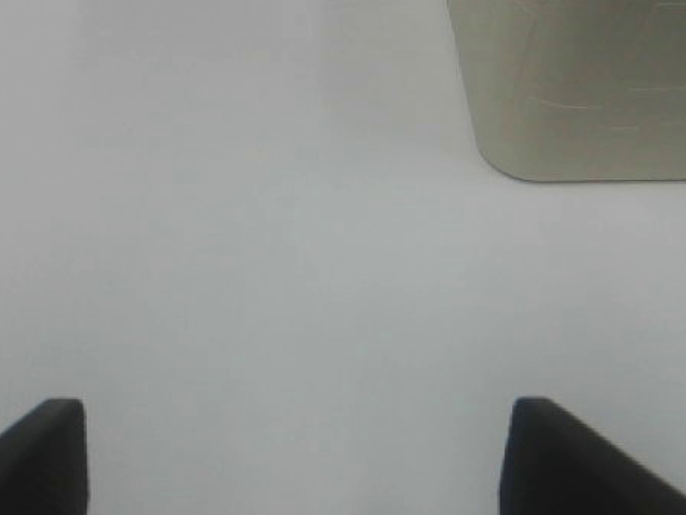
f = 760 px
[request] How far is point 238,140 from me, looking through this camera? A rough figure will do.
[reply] It's roughly 43 centimetres from the lens.
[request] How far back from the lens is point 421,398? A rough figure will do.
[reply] The depth is 35 centimetres.
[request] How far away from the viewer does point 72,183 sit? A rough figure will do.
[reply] I'd say 41 centimetres.
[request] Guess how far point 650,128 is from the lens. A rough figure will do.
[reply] 39 centimetres from the camera.
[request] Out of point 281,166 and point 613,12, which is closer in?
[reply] Point 613,12 is closest.
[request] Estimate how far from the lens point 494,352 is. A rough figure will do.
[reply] Looks like 37 centimetres.
